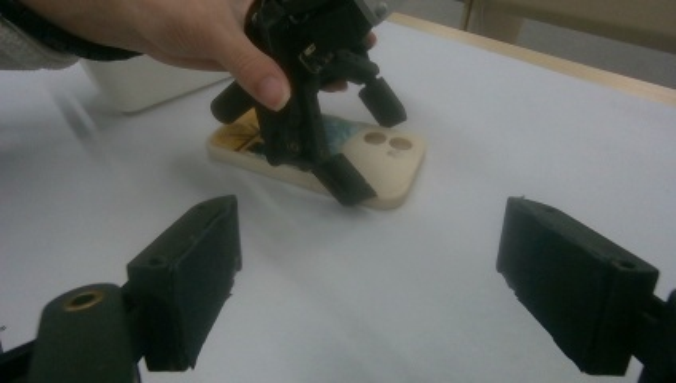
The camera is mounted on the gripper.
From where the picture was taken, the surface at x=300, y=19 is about 19.0 centimeters away.
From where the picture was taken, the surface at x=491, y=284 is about 19.4 centimeters away.
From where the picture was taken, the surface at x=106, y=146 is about 29.4 centimeters away.
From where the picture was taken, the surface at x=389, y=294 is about 19.1 centimeters away.
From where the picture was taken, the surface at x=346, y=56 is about 24.5 centimeters away.
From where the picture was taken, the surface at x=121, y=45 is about 21.8 centimeters away.
